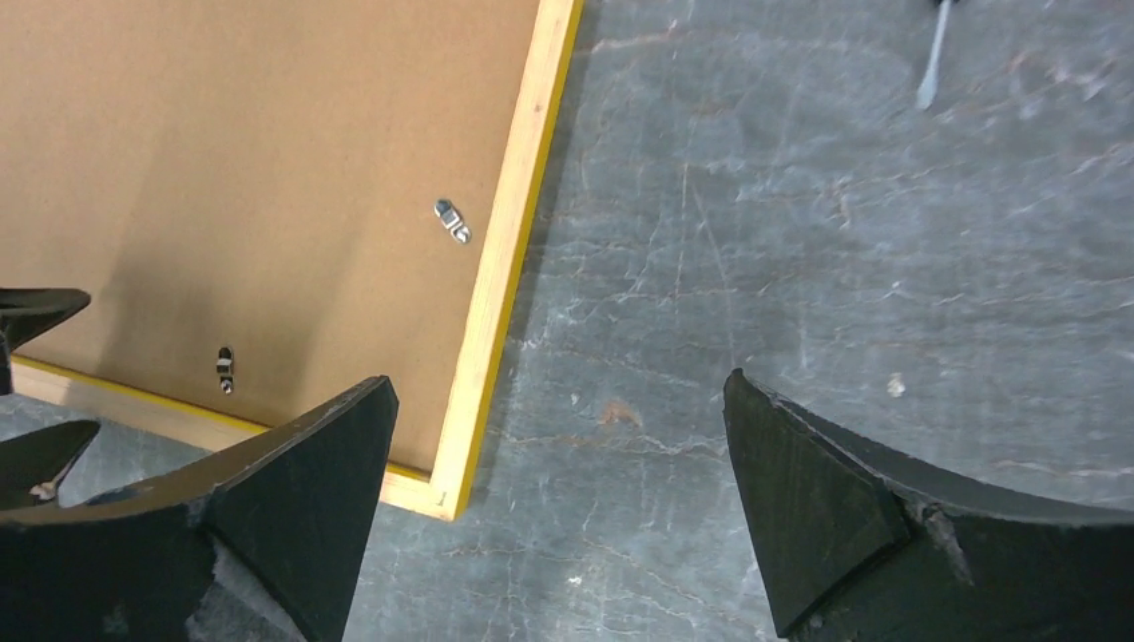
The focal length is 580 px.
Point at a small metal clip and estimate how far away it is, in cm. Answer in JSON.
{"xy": [447, 213], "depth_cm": 27.1}
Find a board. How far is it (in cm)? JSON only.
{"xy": [242, 139], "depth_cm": 28.6}
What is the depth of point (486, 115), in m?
0.269
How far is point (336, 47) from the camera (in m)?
0.279
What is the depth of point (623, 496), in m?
0.274
